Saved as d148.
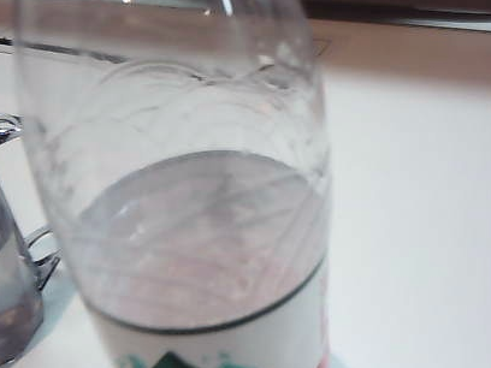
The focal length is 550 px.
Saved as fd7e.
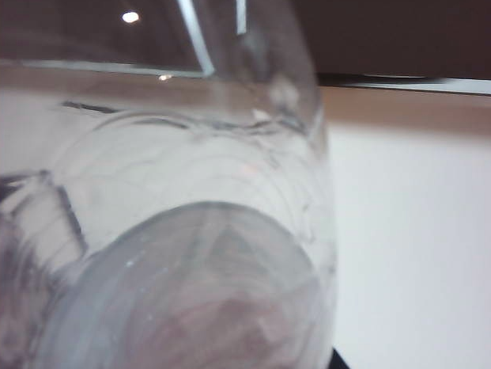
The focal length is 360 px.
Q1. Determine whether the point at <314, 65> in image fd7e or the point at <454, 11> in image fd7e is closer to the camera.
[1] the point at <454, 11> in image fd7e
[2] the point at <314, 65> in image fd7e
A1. [1]

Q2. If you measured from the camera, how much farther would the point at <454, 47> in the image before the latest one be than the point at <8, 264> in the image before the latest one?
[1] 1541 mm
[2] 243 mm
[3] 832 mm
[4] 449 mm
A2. [2]

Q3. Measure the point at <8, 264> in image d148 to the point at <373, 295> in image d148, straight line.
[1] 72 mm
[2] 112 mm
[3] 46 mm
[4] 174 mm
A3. [4]

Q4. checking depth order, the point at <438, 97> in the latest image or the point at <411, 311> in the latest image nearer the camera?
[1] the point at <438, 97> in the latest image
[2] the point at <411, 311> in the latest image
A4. [2]

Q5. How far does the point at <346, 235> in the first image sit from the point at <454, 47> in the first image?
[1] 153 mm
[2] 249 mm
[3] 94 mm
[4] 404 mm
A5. [2]

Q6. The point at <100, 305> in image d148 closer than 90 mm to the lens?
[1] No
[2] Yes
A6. [1]

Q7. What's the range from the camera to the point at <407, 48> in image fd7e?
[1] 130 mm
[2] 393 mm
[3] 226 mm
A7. [2]

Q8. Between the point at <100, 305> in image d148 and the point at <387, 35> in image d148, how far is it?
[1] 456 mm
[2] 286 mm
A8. [1]

